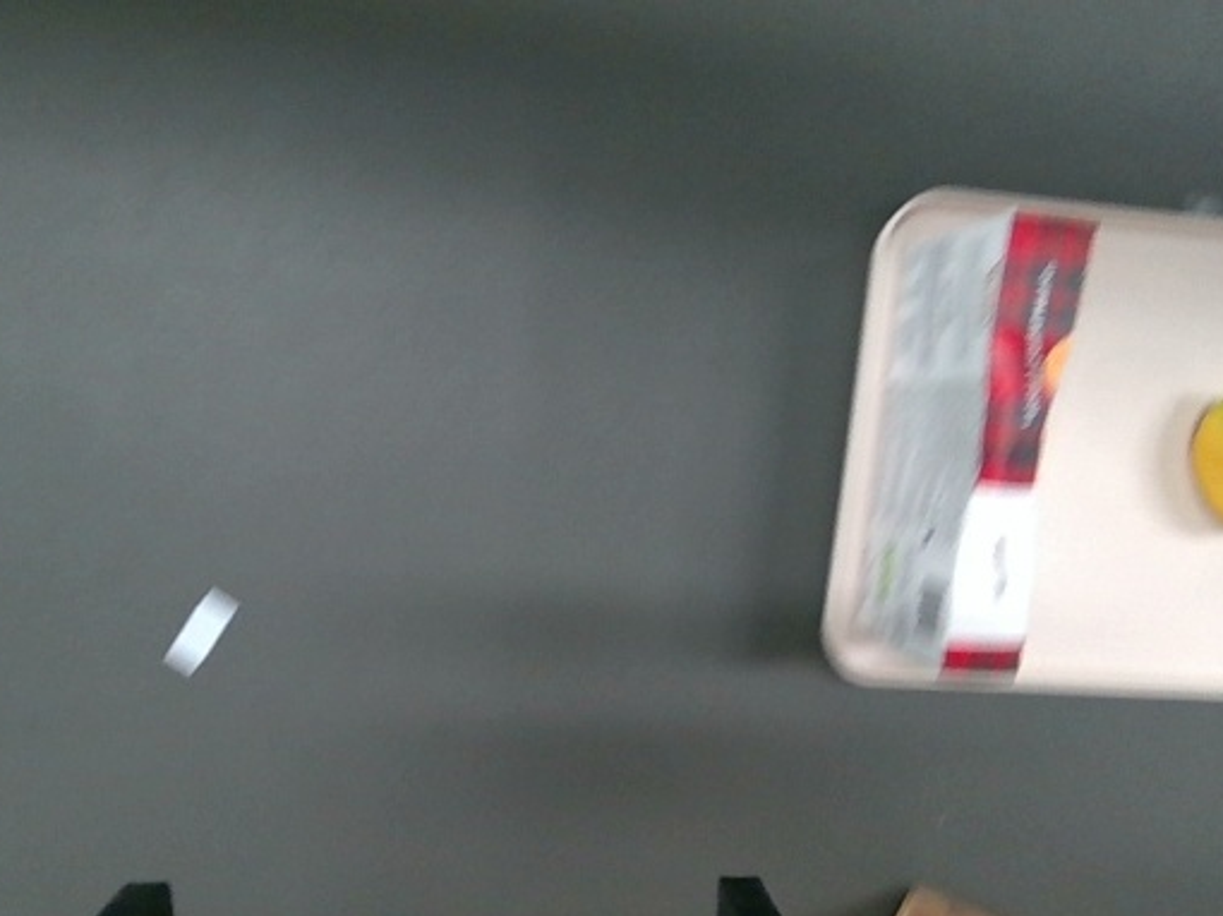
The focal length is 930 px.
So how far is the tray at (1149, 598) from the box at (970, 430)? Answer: Around 22.6 cm.
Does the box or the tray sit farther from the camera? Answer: The tray.
